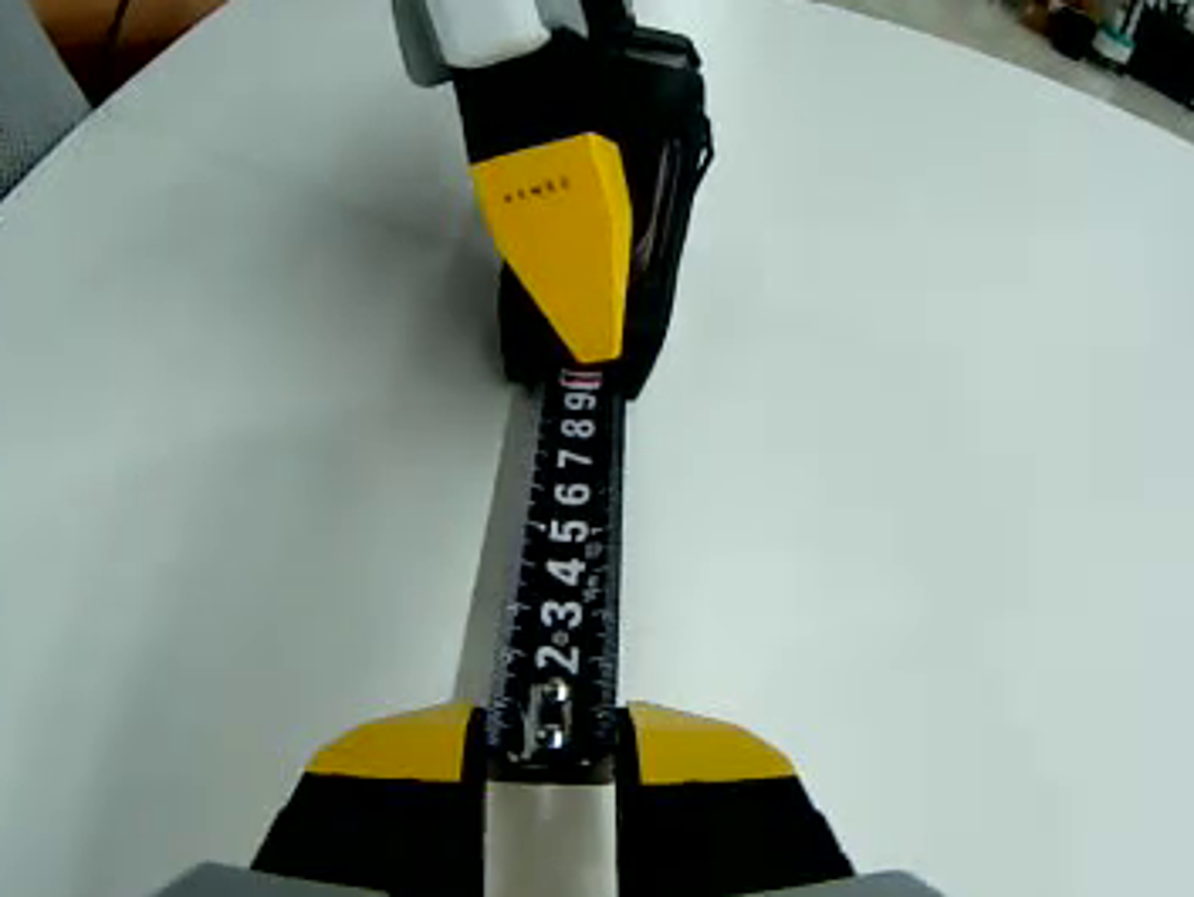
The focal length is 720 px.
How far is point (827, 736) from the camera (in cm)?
14.1
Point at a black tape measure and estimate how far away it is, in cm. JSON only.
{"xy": [553, 709], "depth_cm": 11.9}
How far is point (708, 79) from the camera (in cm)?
35.3
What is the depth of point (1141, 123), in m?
0.474
